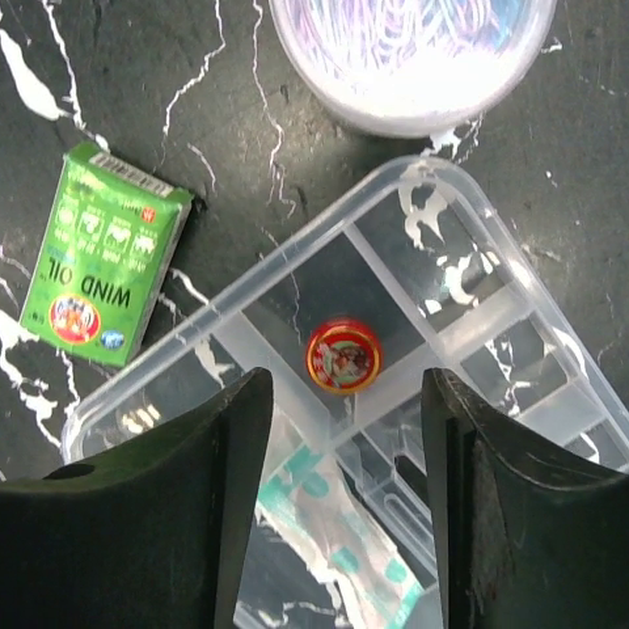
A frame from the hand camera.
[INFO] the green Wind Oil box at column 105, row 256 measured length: 6.0 centimetres
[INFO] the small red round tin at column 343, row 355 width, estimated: 2.6 centimetres
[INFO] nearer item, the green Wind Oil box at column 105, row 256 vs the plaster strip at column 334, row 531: the green Wind Oil box
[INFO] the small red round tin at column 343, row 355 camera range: 17.3 centimetres
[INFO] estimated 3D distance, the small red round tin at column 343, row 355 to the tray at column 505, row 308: 5.8 centimetres
